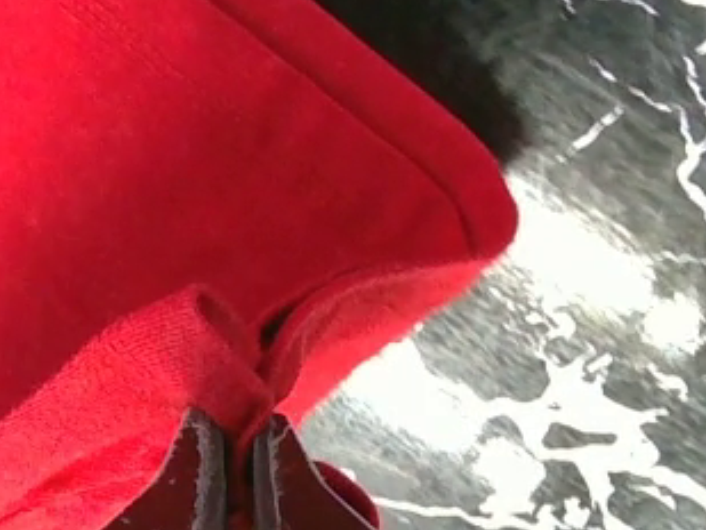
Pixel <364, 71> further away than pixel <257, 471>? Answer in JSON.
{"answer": true}

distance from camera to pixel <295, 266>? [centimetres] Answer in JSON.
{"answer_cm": 20.3}

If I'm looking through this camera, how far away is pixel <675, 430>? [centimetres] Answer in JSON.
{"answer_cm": 21.4}

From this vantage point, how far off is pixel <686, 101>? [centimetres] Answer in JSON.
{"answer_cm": 17.3}

